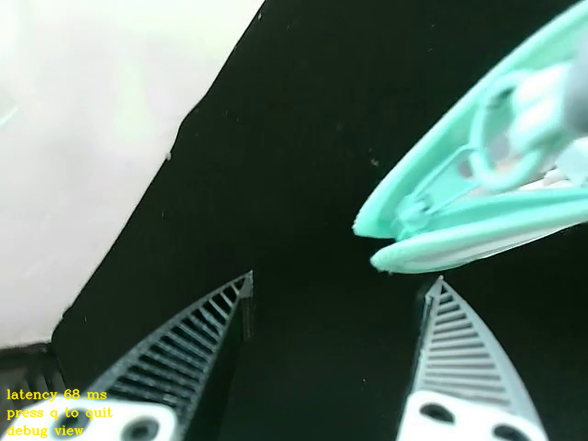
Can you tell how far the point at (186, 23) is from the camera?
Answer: 38.5 cm
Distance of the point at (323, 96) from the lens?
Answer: 34.2 cm
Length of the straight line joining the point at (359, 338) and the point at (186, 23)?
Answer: 31.6 cm
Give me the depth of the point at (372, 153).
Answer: 32.2 cm
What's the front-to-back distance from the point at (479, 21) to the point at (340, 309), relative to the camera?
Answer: 5.3 cm
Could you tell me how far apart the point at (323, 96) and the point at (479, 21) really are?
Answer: 12.0 cm
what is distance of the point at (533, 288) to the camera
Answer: 26.4 cm
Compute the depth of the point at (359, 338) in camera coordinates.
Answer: 32.9 cm
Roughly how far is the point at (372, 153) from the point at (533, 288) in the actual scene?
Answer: 14.1 cm
